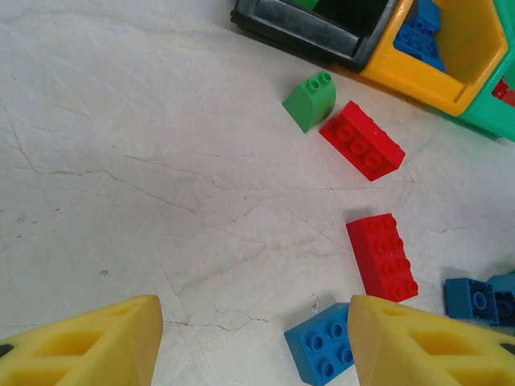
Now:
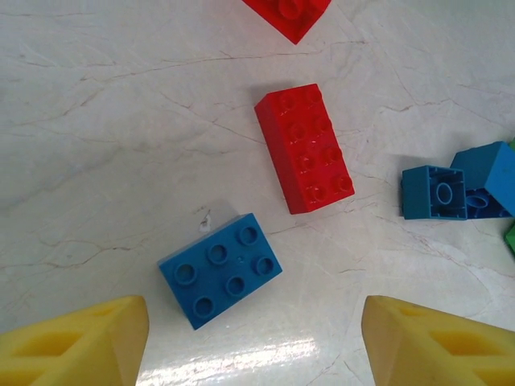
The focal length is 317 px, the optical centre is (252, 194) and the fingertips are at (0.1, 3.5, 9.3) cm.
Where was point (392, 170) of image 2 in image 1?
[437, 277]
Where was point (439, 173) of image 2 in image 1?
[475, 284]
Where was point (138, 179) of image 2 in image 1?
[275, 270]
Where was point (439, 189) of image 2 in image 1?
[476, 296]
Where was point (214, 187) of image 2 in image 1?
[321, 280]
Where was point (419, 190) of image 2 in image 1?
[461, 296]
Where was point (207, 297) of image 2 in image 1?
[329, 363]
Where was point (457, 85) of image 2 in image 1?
[478, 216]
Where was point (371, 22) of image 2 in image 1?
[417, 167]
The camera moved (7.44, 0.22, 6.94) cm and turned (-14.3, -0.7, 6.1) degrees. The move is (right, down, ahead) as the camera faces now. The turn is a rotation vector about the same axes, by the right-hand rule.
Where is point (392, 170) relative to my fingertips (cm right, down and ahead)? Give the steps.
Match in image 1: (437, 277)
Lens distortion: small
With the camera's turn undone = (437, 277) rotated by (14.3, 0.7, -6.1) degrees = (441, 177)
Parallax in x = 441 − 392 = 49 px
Pixels from centre = 441 − 252 = 189 px
Depth = (focal length × move right − pixels from centre × move ahead) ÷ parallax = (317 × 7.44 − 189 × 6.94) ÷ 49 = (2358.48 − 1311.66) ÷ 49 = 1046.82 ÷ 49 = 21.4 cm
Right of the camera = (x − centre x) × depth ÷ focal length = (392 − 252) × 21.4 ÷ 317 = 9.5 cm
Down from the camera = (y − centre y) × depth ÷ focal length = (170 − 194) × 21.4 ÷ 317 = -1.6 cm
Offset = (right, down, depth) − fingertips = (9.5, -1.6, 21.4) − (0.1, 3.5, 9.3) = (9.4, -5.1, 12.1) cm
Between the fingers? no
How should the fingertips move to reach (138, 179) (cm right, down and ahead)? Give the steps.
Match in image 1: (275, 270)
Lens distortion: small
With the camera's turn undone = (275, 270) rotated by (14.3, 0.7, -6.1) degrees = (282, 187)
Parallax in x = 282 − 138 = 144 px
Pixels from centre = 282 − 252 = 30 px
Depth = (focal length × move right − pixels from centre × move ahead) ÷ parallax = (317 × 7.44 − 30 × 6.94) ÷ 144 = (2358.48 − 208.2) ÷ 144 = 2150.28 ÷ 144 = 14.9 cm
Right of the camera = (x − centre x) × depth ÷ focal length = (138 − 252) × 14.9 ÷ 317 = -5.4 cm
Down from the camera = (y − centre y) × depth ÷ focal length = (179 − 194) × 14.9 ÷ 317 = -0.7 cm
Offset = (right, down, depth) − fingertips = (-5.4, -0.7, 14.9) − (0.1, 3.5, 9.3) = (-5.5, -4.2, 5.6) cm
Between the fingers? no
